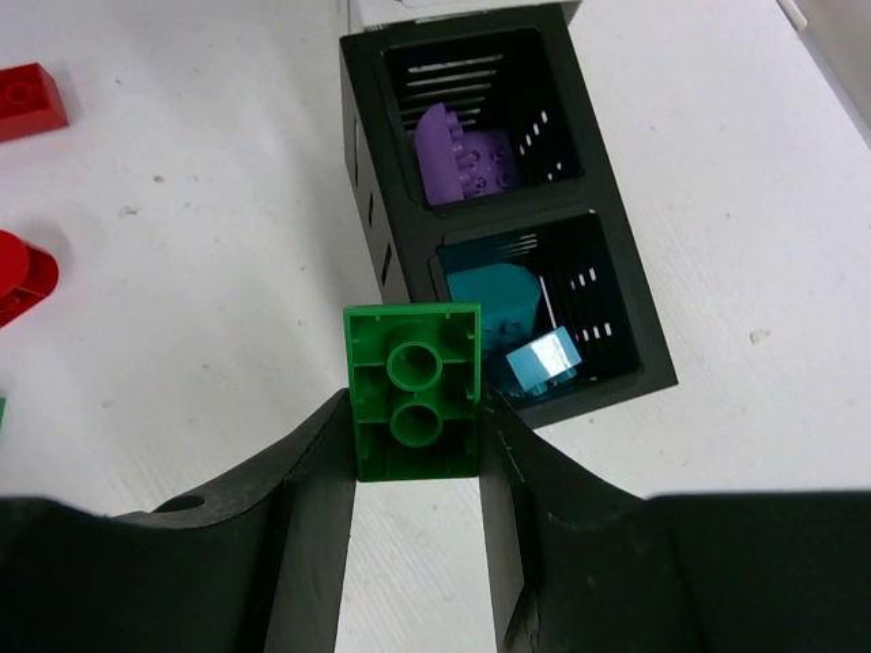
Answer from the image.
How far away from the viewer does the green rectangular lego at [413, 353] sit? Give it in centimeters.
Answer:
13.9
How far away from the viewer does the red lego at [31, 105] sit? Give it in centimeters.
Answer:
31.7
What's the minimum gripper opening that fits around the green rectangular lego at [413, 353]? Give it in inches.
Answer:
1.3
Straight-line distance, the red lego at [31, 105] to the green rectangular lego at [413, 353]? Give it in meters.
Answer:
0.327
